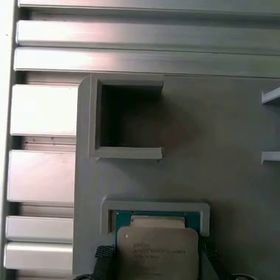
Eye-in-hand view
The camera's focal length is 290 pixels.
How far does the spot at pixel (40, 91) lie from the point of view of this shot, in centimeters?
17.8 cm
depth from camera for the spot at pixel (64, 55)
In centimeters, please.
17.9 cm
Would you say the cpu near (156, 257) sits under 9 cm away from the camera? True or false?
false
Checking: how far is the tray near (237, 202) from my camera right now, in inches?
6.6 in
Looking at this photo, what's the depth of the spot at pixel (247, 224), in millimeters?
167 mm
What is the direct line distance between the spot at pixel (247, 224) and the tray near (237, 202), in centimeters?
1.4 cm
